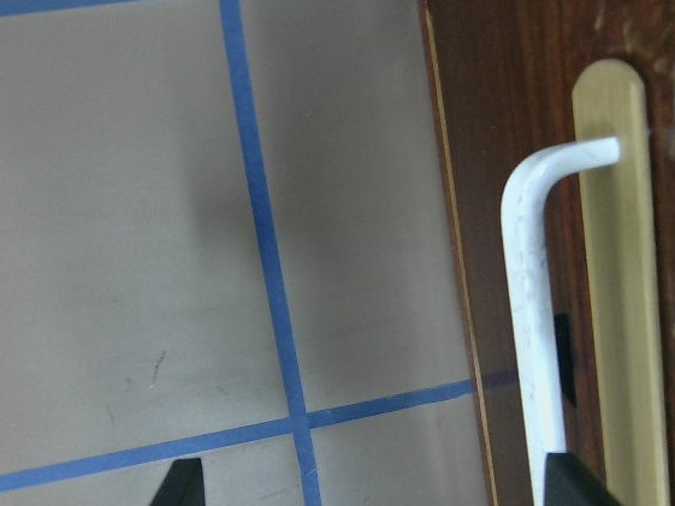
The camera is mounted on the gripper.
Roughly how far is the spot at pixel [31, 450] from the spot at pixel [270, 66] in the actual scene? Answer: roughly 9.6 inches
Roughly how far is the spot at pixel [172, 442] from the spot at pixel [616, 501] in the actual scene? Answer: roughly 9.9 inches
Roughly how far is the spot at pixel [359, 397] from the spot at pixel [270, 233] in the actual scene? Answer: roughly 4.3 inches
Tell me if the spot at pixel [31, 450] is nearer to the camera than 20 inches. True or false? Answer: True.
